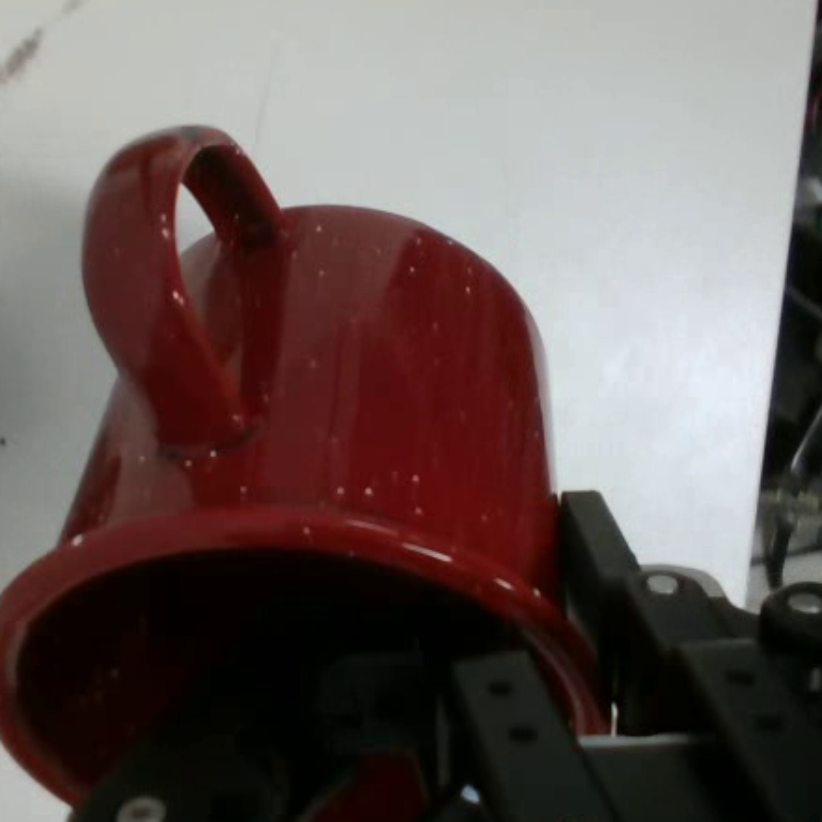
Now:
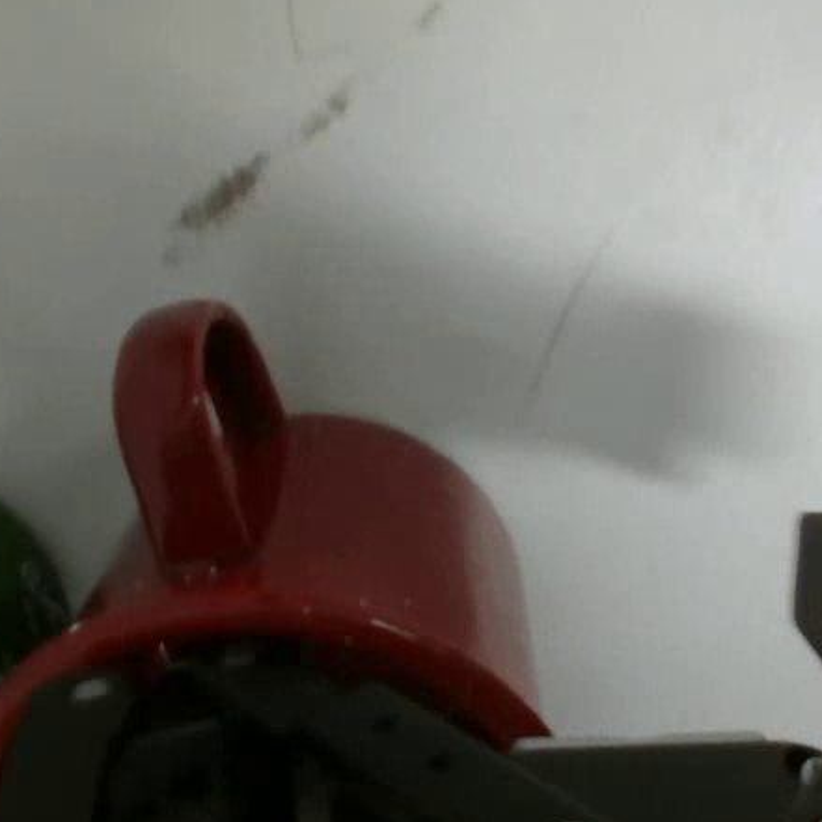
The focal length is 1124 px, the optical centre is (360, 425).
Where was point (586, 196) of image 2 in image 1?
[259, 31]
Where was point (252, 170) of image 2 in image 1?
[34, 39]
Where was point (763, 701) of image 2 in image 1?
hidden
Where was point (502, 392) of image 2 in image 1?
hidden
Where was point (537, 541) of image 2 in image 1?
hidden
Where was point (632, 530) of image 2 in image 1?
hidden
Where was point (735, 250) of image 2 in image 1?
[360, 52]
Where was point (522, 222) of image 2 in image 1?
[221, 51]
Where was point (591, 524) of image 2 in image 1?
hidden
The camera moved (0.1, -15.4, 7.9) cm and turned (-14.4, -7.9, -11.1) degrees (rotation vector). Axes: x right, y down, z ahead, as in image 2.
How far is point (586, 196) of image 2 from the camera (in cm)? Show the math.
In image 1: (259, 31)
Lens distortion: small
Without the rotation = (259, 31) rotated by (14.4, 7.9, 11.1) degrees = (530, -323)
Disparity in y = -323 - 196 = -519 px
Pixels from centre = -323 - 425 = -748 px
Depth = (focal length * move down - pixels from centre * move ahead) / disparity = (1124 * (-15.4) - (-748) * 7.9) / (-519) = (-17309.6 - (-5909.2)) / (-519) = -11400.4 / (-519) = 22.0 cm
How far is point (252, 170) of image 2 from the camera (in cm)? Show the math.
In image 1: (34, 39)
Lens distortion: small
Without the rotation = (34, 39) rotated by (14.4, 7.9, 11.1) degrees = (281, -347)
Disparity in y = -347 - 170 = -517 px
Pixels from centre = -347 - 425 = -772 px
Depth = (focal length * move down - pixels from centre * move ahead) / disparity = (1124 * (-15.4) - (-772) * 7.9) / (-517) = (-17309.6 - (-6098.8)) / (-517) = -11210.8 / (-517) = 21.7 cm
